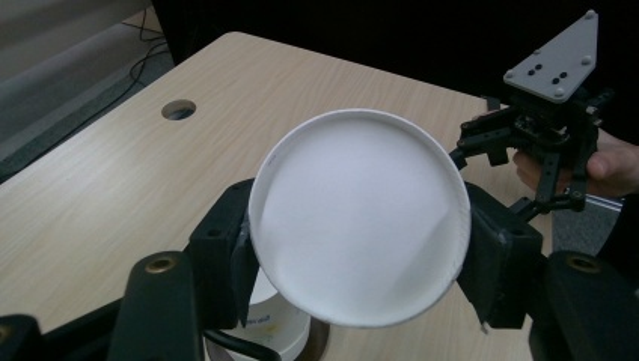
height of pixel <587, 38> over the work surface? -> It's 197 mm up.
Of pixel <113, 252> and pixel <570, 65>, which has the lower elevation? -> It's pixel <113, 252>.
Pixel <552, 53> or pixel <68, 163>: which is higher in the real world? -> It's pixel <552, 53>.
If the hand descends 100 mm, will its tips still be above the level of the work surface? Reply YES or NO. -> YES
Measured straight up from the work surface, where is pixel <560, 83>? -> Its height is 174 mm.
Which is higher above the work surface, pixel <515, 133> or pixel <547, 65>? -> It's pixel <547, 65>.
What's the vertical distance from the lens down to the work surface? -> The camera is at 307 mm.
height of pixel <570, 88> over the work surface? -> Its height is 175 mm.
